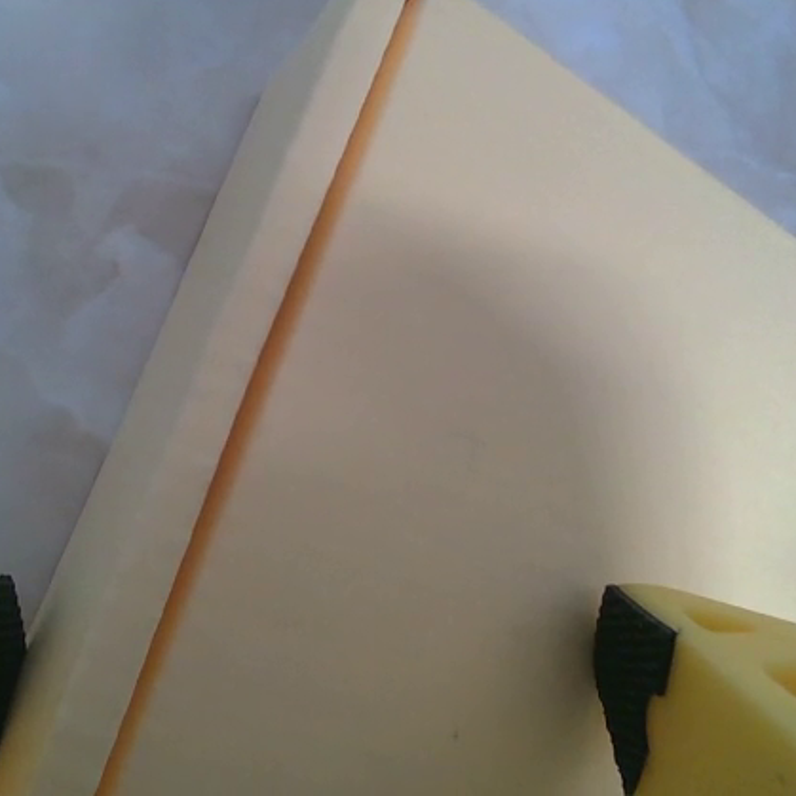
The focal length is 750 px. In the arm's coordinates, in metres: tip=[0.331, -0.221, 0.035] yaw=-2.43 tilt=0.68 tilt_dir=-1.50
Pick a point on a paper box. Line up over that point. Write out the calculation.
Paper box: pixel (504, 454)
Spot straight below the gripper: (307, 619)
Gap right in the picture ≈ 0.020 m
Gap up in the picture ≈ 0.021 m
Picture right, in the arm's axes = (cos(yaw), sin(yaw)) = (cos(-2.43), sin(-2.43)) = (-0.757, -0.653)
Picture up, in the arm's axes = (-sin(yaw), cos(yaw)) = (0.653, -0.757)
Move = gap right × picture right + gap up × picture up = 0.020 × (-0.757, -0.653) + 0.021 × (0.653, -0.757) = (-0.001, -0.029) m
Goal = tip + move = (0.331, -0.221) + (-0.001, -0.029) = (0.330, -0.250) m
Distance to move = √((-0.001)² + (-0.029)²) = 0.029 m
Lined up to begin with (within 0.02 m)? 0.029 ≥ 0.02, so no
